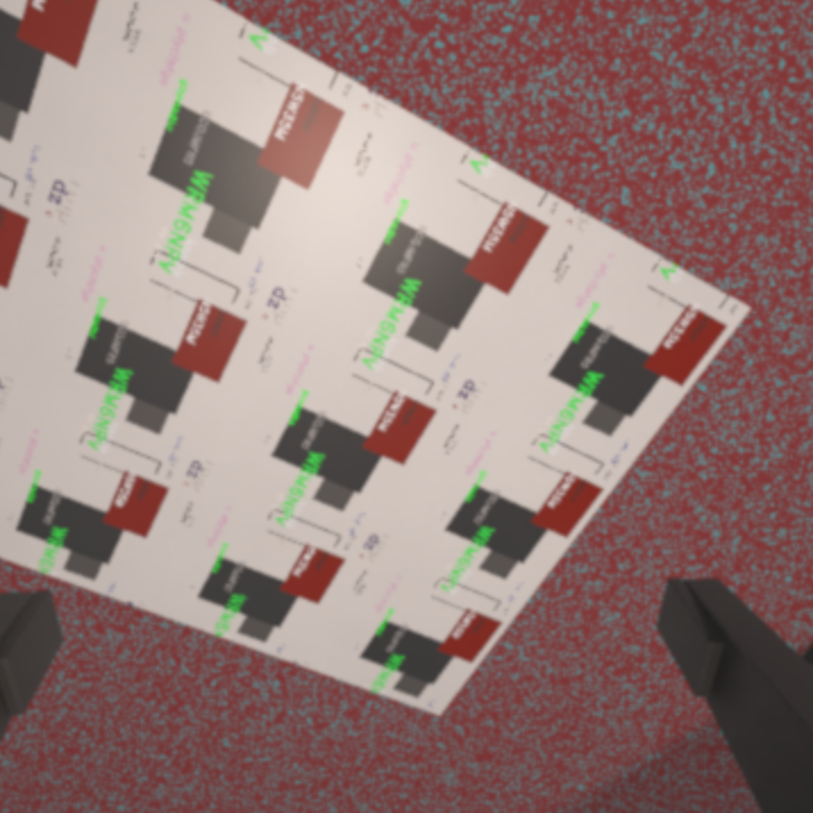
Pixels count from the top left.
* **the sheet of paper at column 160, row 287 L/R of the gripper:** Left.
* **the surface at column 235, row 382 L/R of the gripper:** Left.
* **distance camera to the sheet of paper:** 20 cm.
